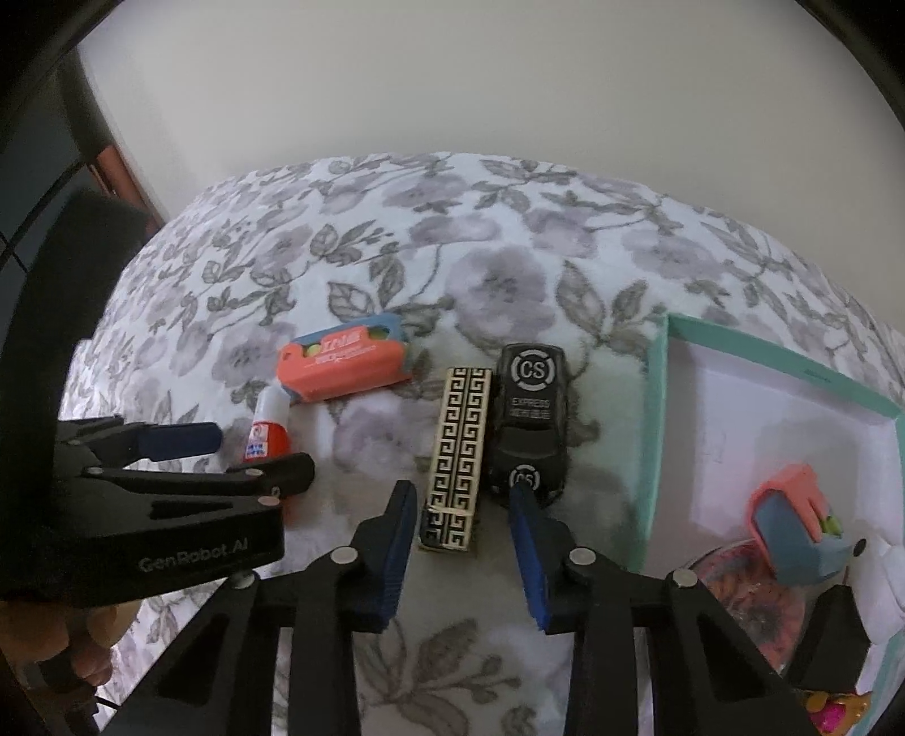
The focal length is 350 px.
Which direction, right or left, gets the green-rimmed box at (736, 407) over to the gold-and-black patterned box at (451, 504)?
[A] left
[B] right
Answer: [A] left
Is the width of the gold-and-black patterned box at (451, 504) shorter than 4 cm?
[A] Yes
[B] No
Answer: [A] Yes
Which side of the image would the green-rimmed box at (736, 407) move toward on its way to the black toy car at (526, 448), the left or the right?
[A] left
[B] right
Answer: [A] left
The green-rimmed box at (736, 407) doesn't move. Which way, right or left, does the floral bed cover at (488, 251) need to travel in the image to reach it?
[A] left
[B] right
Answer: [B] right
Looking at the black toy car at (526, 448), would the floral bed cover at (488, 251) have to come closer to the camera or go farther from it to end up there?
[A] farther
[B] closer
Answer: [B] closer
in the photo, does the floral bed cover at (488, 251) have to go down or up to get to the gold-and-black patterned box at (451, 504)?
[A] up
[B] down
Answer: [B] down
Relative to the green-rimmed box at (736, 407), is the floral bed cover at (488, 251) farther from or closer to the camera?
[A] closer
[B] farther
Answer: [B] farther
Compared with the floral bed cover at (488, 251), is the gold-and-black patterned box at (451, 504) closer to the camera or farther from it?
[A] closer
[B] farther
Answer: [A] closer
